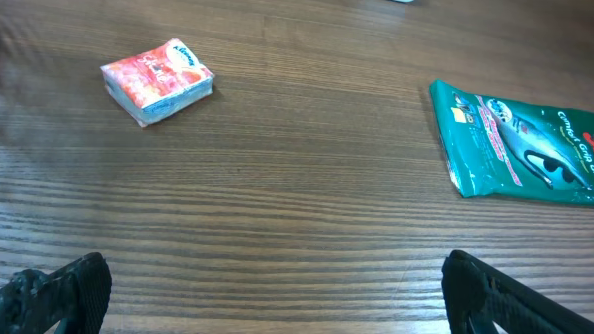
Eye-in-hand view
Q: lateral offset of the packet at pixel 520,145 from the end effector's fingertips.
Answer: Right by 26.5 cm
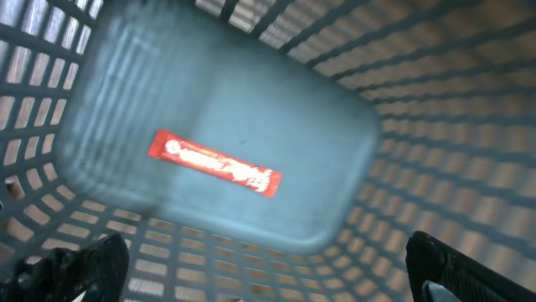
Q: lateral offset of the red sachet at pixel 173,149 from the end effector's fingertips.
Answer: Left by 10.6 cm
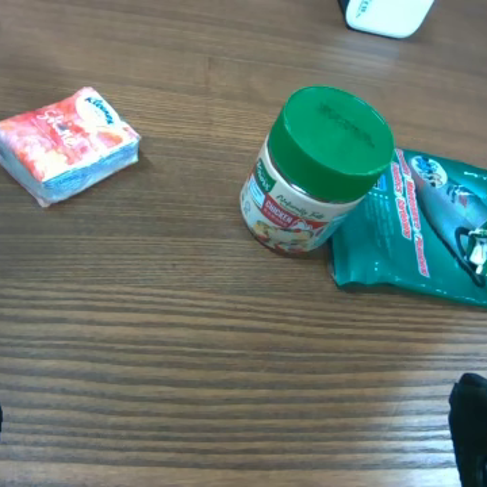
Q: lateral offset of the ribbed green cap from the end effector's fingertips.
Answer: Right by 5.4 cm
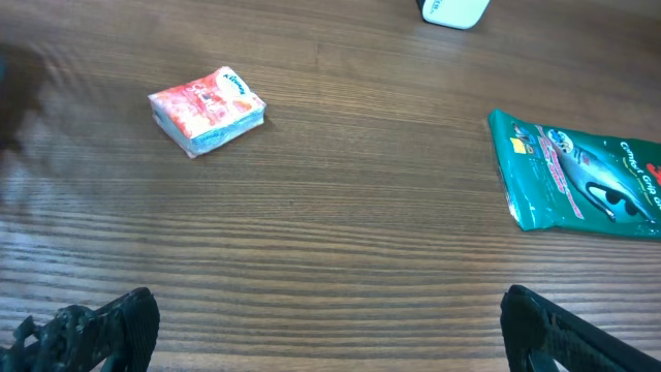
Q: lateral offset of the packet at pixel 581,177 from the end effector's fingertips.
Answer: Right by 26.5 cm
